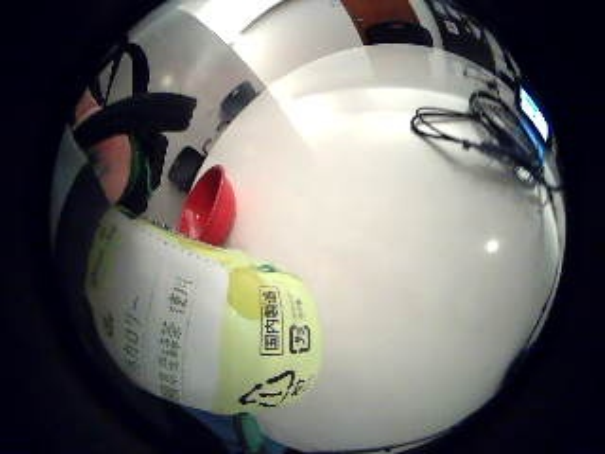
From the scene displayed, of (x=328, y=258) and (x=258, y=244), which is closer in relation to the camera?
(x=328, y=258)

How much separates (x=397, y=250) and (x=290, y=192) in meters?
0.130

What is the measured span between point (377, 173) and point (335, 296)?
12.0 centimetres

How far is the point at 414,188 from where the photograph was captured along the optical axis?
0.353 feet

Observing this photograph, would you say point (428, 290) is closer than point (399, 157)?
Yes

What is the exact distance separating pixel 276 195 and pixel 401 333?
0.191m

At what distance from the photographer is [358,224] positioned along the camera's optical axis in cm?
11.9

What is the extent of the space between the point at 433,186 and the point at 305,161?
0.148m

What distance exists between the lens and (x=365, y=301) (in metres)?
0.093

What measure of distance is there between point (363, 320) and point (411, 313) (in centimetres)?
3.6

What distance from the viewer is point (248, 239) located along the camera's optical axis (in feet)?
0.598

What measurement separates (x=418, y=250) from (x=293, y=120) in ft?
0.933

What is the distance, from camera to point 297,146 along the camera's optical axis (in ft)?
0.651

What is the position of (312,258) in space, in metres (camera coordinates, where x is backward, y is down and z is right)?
(-0.129, 0.037, 0.005)

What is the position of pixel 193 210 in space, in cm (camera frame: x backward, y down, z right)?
(-25.8, -1.7, -24.6)

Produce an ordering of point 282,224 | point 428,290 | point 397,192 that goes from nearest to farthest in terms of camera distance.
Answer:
1. point 428,290
2. point 397,192
3. point 282,224

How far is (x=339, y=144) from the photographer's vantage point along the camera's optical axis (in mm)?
164

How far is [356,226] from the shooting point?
0.393 feet

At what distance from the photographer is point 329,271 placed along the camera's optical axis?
0.117 metres

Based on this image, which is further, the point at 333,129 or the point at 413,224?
the point at 333,129

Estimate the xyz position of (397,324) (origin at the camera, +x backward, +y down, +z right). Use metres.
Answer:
(-0.076, 0.077, 0.066)

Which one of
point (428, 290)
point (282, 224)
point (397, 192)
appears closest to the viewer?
point (428, 290)

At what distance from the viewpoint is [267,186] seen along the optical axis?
199 mm
